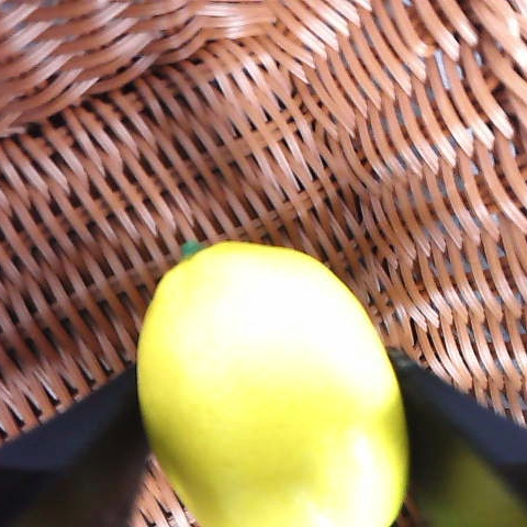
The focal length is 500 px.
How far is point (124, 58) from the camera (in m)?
0.13
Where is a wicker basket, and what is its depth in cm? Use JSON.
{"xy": [377, 164], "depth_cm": 13.8}
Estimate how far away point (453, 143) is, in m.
0.12
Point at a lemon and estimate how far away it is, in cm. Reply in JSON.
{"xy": [273, 385], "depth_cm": 8.9}
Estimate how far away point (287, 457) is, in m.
0.09
